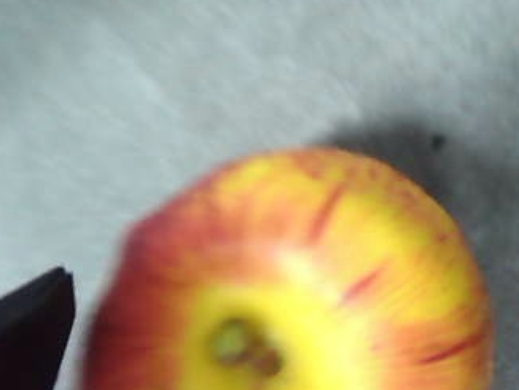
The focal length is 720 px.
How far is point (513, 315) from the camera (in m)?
0.16
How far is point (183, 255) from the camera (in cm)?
10.8
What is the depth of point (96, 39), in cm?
18.2
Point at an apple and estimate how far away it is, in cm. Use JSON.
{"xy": [288, 333], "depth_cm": 10.3}
